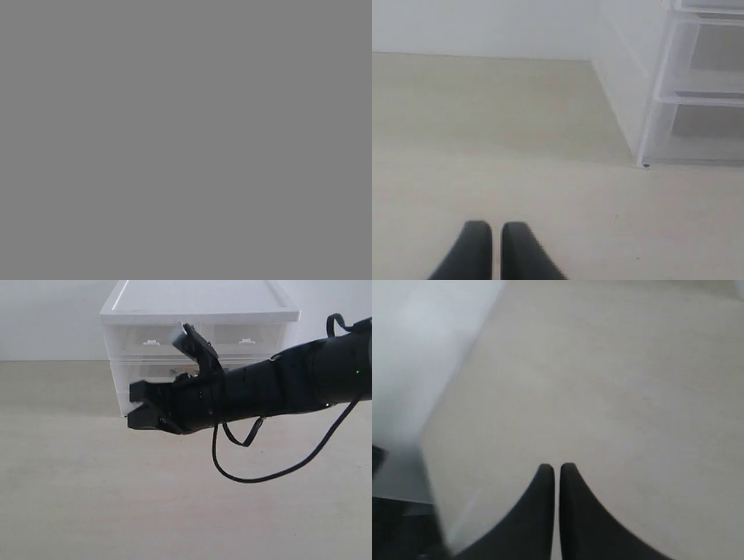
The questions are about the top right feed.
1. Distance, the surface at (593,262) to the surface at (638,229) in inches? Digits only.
2.2
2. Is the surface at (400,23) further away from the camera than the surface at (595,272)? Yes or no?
Yes.
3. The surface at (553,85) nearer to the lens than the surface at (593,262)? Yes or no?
No.
